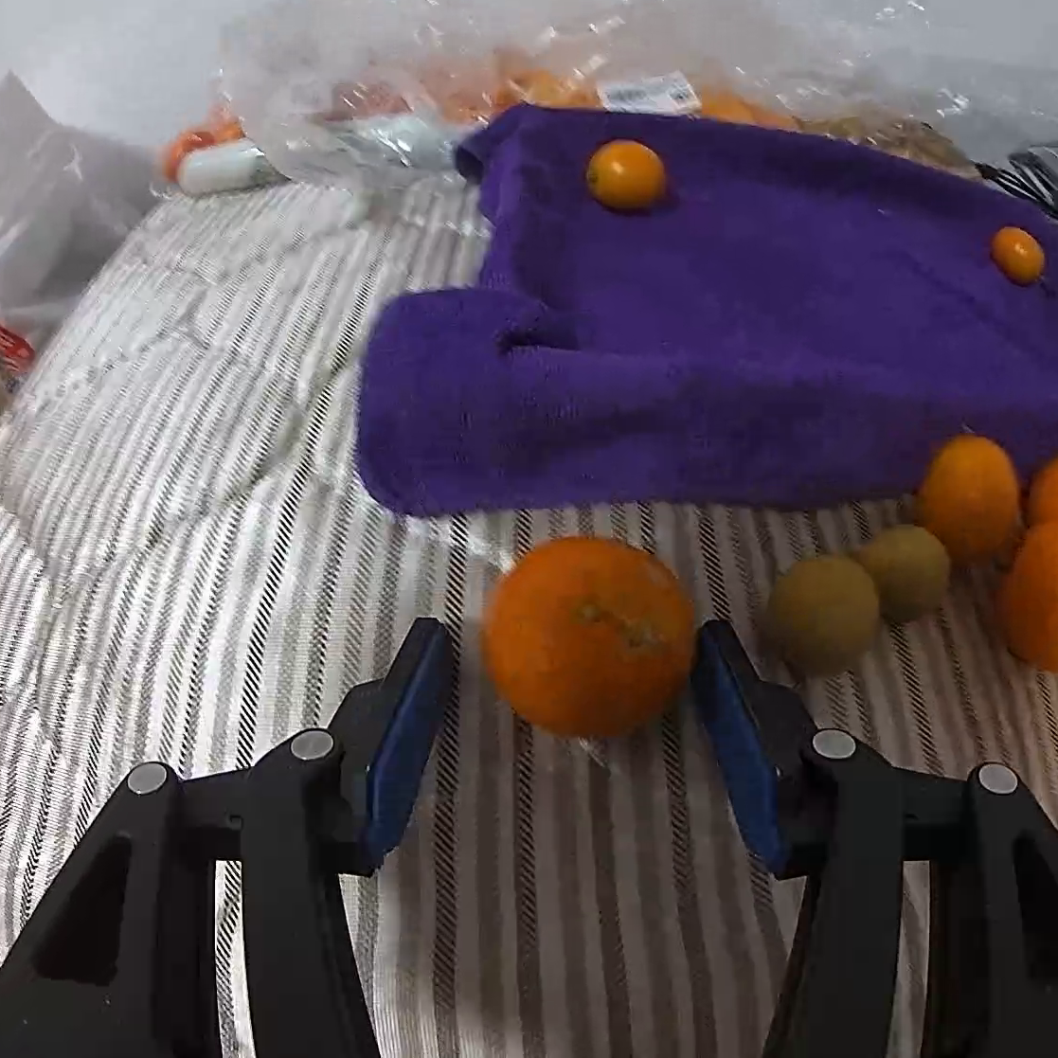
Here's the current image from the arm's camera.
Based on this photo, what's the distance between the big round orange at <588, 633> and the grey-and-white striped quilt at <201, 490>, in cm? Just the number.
12.5

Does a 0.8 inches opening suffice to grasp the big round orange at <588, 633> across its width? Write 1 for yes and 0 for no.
0

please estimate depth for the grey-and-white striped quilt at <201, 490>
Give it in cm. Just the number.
14.7

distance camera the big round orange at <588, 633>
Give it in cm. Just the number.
9.6

